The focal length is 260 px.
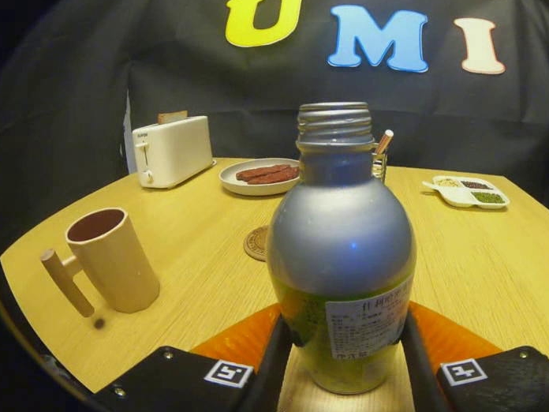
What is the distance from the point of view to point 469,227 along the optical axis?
12.22 inches

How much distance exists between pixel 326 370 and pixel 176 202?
0.494 meters

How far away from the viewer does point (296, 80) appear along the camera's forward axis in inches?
30.12

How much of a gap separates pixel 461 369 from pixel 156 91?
51.27 inches

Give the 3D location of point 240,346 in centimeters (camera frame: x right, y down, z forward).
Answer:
(-2.0, 7.0, 9.9)

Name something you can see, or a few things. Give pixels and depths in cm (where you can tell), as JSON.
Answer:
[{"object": "coaster", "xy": [257, 243], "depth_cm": 34.2}, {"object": "cup", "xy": [110, 260]}, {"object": "table", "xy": [508, 264], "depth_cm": 21.3}, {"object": "bottle", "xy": [341, 255], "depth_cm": 7.8}]

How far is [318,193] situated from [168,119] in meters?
0.682

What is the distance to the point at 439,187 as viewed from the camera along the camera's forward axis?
1.409 feet

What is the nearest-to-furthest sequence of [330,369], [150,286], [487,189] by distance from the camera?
[330,369], [150,286], [487,189]

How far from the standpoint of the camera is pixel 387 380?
13.6 centimetres

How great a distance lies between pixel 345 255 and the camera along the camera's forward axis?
0.078 m

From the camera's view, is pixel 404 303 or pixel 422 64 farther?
pixel 422 64

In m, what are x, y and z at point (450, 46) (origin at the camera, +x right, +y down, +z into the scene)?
(0.490, -0.582, 0.512)

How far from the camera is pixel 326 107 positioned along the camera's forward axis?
0.080 metres

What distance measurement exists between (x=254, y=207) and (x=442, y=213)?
1.057ft

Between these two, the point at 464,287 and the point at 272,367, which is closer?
the point at 272,367

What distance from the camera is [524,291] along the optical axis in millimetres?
163

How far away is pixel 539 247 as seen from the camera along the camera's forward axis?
0.219m
